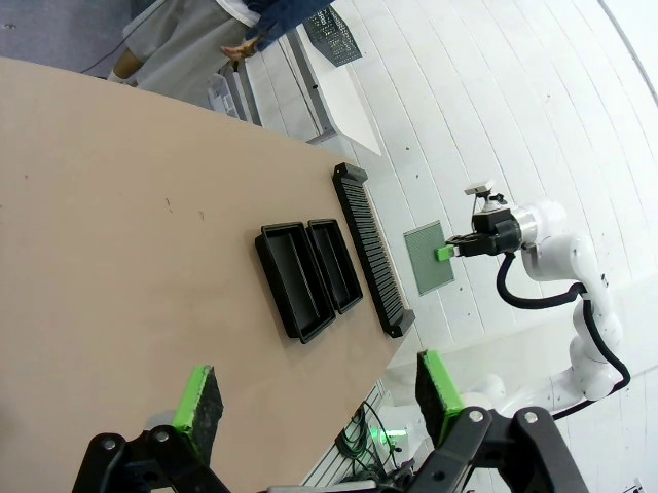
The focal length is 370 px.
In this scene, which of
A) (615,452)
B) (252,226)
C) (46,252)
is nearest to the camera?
(46,252)

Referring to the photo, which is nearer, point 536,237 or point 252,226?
point 252,226

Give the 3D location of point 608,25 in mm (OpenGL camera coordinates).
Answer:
(1675, 1347, -1420)

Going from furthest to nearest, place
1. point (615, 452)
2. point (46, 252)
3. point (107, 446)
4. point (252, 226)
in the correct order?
point (615, 452)
point (252, 226)
point (46, 252)
point (107, 446)

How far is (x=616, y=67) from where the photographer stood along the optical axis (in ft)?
4.769

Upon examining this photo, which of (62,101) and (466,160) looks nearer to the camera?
(62,101)

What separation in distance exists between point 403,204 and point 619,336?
153.8cm

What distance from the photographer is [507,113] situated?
1789 mm

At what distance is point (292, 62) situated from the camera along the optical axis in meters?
2.430

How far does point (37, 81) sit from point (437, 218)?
198.7cm

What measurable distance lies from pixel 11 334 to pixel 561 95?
2.311 meters

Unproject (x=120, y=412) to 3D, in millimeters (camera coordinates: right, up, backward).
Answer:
(-191, -149, -282)

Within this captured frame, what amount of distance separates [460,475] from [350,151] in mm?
2227

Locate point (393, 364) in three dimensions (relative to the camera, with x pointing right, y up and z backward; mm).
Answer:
(416, -710, -2224)

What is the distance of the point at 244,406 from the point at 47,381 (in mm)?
254

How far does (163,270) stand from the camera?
1.286 ft

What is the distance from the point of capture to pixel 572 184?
1.675m

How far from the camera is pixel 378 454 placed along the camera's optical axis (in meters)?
0.986

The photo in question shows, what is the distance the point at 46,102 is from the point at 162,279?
0.242 meters

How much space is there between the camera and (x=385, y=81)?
205.9 centimetres

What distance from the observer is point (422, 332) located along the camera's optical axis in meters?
2.145

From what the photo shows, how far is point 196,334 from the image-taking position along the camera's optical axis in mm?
406

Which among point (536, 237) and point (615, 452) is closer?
point (536, 237)
